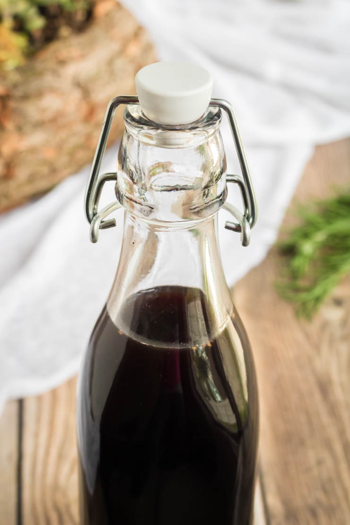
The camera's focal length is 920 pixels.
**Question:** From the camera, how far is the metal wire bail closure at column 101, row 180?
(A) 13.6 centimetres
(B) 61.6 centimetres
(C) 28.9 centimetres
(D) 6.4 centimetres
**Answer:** (C) 28.9 centimetres

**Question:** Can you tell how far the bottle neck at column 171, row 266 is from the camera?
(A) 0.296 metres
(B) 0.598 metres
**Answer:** (A) 0.296 metres

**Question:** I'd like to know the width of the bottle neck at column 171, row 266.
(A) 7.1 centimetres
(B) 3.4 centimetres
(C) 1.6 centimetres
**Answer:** (B) 3.4 centimetres

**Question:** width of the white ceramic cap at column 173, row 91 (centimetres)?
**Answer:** 2.0 centimetres

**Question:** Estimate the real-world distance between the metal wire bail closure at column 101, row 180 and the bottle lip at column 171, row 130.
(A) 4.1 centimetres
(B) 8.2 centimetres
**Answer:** (A) 4.1 centimetres

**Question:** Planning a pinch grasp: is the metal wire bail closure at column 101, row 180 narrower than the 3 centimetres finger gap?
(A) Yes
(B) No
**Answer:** (B) No

